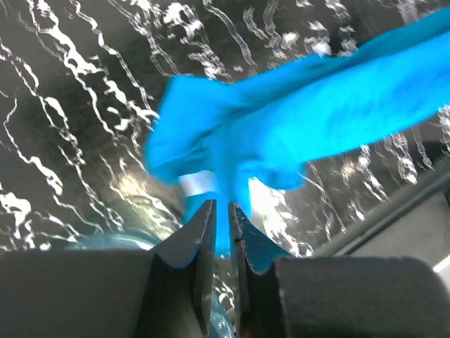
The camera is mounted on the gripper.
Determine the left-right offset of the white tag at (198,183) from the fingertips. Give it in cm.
3.4 centimetres to the left.
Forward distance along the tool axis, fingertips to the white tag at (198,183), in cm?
13.2 centimetres.
